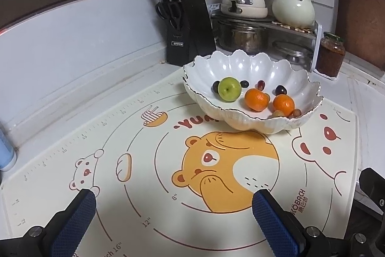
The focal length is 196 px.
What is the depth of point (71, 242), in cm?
7.4
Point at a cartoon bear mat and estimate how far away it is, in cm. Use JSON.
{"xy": [144, 238], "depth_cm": 21.0}
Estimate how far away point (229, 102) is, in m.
0.387
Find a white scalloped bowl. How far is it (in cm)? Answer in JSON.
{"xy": [272, 72], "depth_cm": 42.7}
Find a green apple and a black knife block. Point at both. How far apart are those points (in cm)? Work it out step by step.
Green apple: pixel (228, 88), depth ≈ 36.2 cm
Black knife block: pixel (192, 34), depth ≈ 49.8 cm
Difference across the image ≈ 20.3 cm
Depth difference = 49.8 - 36.2 = 13.6 cm
Total distance = sqrt(difference across the image^2 + depth difference^2) = sqrt(20.3^2 + 13.6^2) = 24.4 cm
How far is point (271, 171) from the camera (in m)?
0.264
